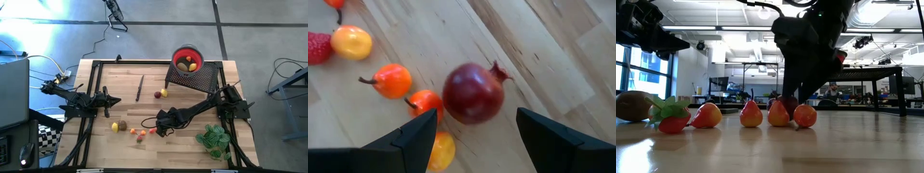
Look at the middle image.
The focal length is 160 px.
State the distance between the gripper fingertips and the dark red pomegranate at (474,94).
About 1.4 centimeters from the dark red pomegranate at (474,94).

